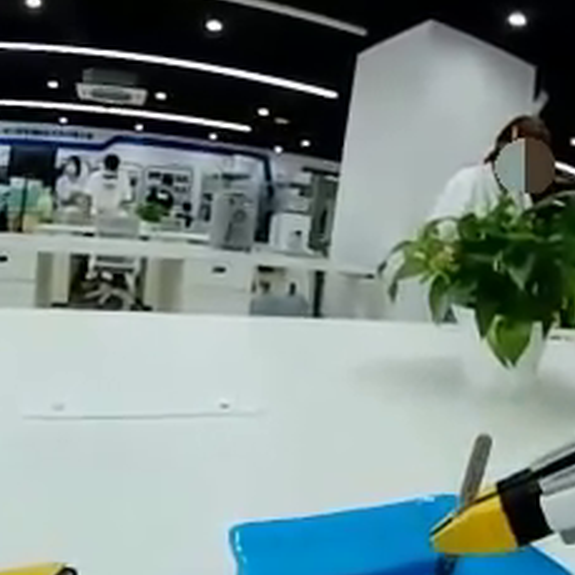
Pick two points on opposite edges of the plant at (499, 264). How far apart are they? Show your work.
Actual span ~ 20.1 cm
Opposite edges: (467, 215), (538, 325)
Span in the image = sqrt((538 - 467)**2 + (325 - 215)**2) = 131 px
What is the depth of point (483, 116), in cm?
319.1
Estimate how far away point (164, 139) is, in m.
4.92
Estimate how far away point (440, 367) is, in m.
0.95
